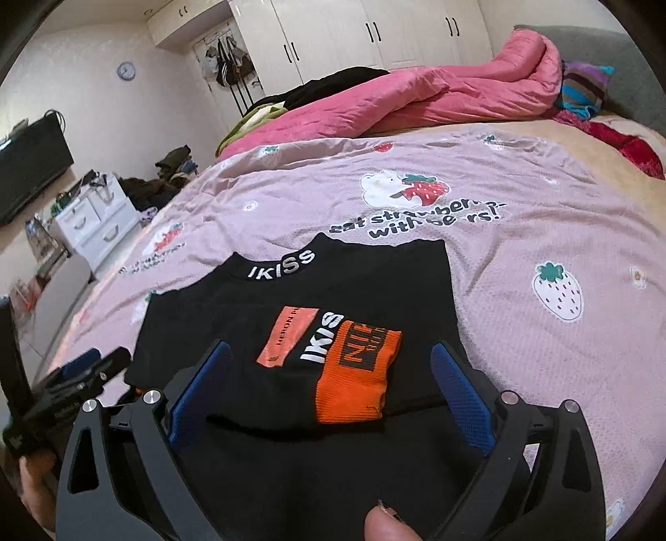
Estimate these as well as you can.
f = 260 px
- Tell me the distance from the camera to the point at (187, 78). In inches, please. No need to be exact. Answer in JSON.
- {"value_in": 82}
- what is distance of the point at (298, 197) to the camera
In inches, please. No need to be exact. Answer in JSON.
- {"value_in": 18}
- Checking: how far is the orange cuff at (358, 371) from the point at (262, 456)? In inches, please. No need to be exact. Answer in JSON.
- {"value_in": 4}
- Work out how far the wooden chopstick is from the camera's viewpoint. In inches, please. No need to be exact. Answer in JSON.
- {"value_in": null}
